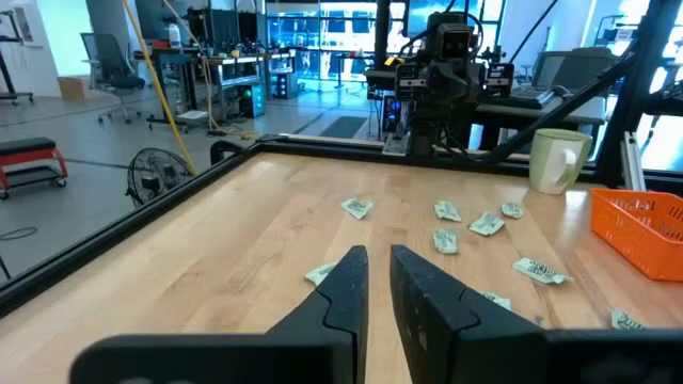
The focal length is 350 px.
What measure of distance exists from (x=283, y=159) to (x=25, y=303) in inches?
19.85

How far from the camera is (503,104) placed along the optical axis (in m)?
1.176

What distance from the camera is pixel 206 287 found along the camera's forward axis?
1.173 feet

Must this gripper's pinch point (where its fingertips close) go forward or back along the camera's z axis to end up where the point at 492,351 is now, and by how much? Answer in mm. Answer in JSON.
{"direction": "back", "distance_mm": 62}

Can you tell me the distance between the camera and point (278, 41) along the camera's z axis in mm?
4686

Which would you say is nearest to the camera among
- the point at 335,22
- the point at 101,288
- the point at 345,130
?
the point at 101,288

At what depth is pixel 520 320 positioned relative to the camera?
62mm

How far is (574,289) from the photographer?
0.372m

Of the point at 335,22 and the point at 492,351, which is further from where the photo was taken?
the point at 335,22

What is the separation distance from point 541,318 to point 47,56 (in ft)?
21.176

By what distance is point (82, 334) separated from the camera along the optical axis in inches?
11.59

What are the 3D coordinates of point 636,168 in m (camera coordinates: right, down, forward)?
(0.522, -0.049, 0.610)

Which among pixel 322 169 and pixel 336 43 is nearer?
pixel 322 169

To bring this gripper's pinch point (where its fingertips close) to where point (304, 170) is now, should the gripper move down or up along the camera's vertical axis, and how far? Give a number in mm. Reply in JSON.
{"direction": "up", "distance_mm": 71}

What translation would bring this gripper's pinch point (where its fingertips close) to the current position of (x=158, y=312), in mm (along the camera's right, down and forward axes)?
(-185, 91, 213)

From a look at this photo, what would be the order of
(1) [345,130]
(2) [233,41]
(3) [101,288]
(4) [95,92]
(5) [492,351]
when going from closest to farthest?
(5) [492,351], (3) [101,288], (1) [345,130], (2) [233,41], (4) [95,92]

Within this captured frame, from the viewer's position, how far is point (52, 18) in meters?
4.599

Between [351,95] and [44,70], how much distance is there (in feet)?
14.130

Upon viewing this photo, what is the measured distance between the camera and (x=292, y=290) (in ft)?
1.176

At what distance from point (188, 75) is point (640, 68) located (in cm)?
507.2

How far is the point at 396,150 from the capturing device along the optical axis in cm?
76.8

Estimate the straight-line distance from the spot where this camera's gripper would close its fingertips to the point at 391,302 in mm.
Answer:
254

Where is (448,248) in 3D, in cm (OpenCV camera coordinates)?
(13.2, 6.6, 43.7)

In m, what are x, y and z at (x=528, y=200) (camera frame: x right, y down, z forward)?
(0.319, 0.008, 0.595)

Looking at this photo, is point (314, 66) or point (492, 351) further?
point (314, 66)

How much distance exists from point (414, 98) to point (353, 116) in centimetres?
397.0

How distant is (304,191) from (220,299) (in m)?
0.287
